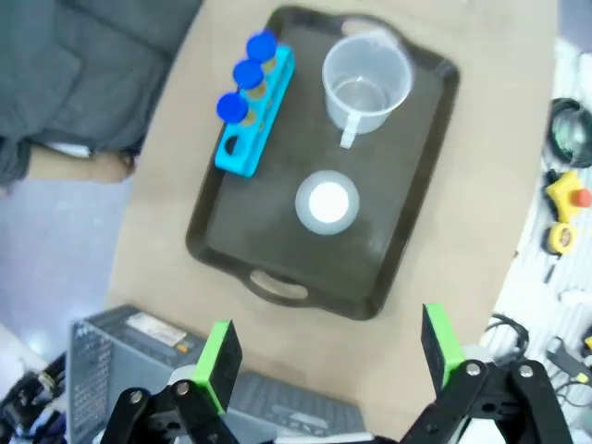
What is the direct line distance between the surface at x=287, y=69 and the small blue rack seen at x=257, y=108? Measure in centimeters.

Around 8.0 centimetres

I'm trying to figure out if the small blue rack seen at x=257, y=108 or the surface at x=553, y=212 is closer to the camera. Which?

The small blue rack seen at x=257, y=108

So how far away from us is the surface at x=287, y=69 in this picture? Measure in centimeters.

Around 42.2 centimetres

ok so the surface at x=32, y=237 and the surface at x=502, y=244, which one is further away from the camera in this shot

The surface at x=32, y=237

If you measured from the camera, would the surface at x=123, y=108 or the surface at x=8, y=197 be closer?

The surface at x=123, y=108

